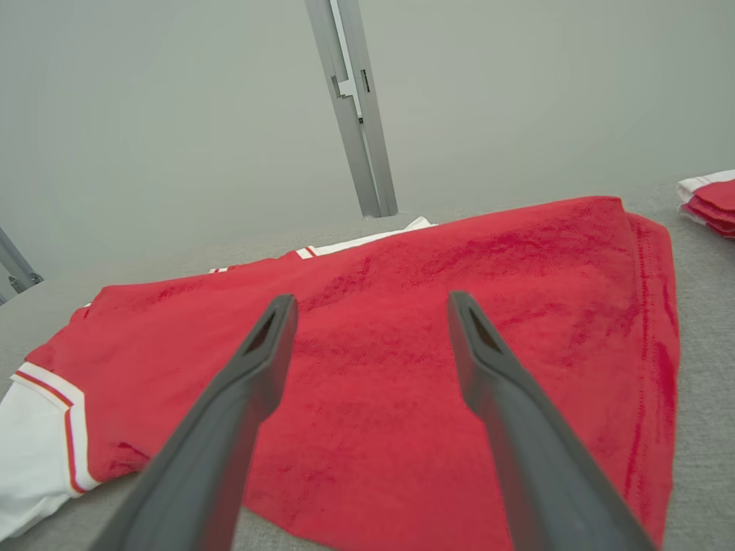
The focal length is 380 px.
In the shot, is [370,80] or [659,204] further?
[370,80]

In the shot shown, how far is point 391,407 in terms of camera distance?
20.2 centimetres

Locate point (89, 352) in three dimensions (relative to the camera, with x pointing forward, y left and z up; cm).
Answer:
(28.1, 21.3, -5.9)

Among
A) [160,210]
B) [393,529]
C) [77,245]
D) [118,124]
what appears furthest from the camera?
[77,245]

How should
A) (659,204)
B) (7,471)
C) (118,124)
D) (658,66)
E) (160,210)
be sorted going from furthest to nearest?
(160,210) > (118,124) > (658,66) > (659,204) > (7,471)

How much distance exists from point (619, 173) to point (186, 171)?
0.84 metres

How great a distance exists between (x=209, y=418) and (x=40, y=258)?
130.9cm

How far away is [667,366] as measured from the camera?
7.42 inches

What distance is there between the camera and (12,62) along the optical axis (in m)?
0.72

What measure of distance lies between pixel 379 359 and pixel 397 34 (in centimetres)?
57.1

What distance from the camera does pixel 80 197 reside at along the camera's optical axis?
880 mm

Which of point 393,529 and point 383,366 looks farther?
point 383,366

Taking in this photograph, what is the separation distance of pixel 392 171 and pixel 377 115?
0.11m

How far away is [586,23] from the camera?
0.55m

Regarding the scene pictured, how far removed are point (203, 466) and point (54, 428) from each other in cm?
26.0

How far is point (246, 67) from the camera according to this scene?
2.170 ft

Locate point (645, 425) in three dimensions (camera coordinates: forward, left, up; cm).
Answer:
(17.0, -12.5, -6.8)

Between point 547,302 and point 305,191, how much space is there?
0.64m

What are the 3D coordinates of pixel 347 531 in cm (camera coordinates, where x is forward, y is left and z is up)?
(16.7, 0.9, -11.4)

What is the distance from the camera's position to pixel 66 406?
0.25 metres

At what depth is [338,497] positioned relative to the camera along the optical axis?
17.7cm

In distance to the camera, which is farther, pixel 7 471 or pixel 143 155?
pixel 143 155

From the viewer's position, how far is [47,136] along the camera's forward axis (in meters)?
0.80
